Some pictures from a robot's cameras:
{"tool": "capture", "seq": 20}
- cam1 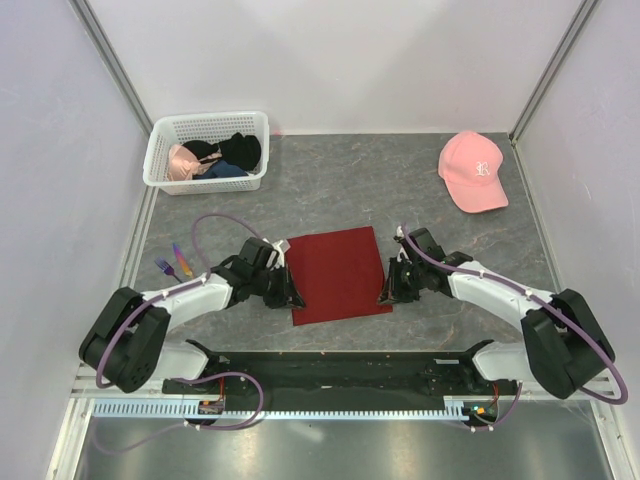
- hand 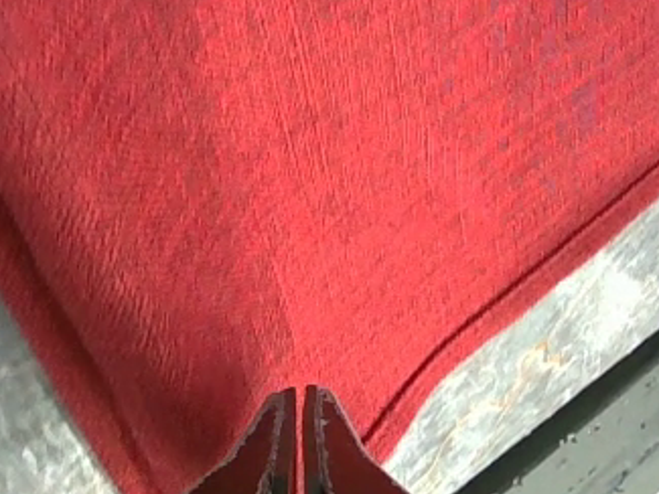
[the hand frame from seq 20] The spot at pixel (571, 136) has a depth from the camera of 20 cm.
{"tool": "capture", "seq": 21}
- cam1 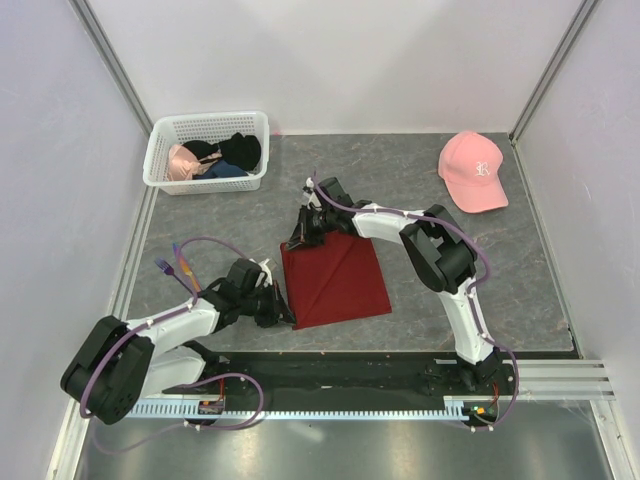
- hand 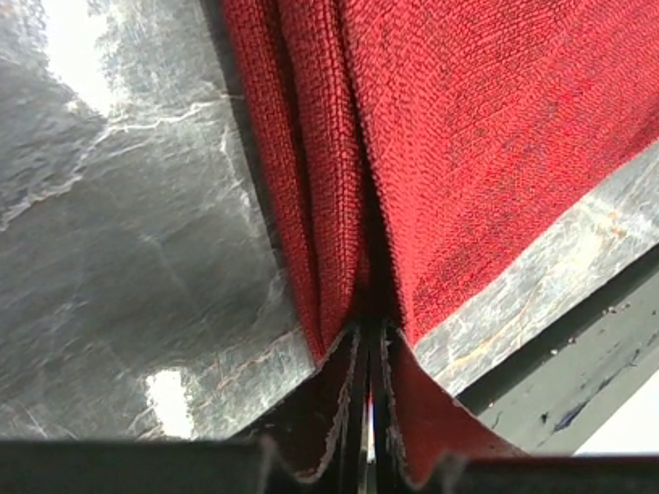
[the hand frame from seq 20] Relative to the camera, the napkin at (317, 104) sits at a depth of 14 cm.
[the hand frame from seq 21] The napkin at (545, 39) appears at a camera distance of 14 cm.
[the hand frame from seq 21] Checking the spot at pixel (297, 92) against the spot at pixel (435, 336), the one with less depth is the spot at pixel (297, 92).
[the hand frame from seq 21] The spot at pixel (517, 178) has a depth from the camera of 17 cm.
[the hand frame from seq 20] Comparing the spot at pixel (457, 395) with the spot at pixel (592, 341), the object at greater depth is the spot at pixel (592, 341).
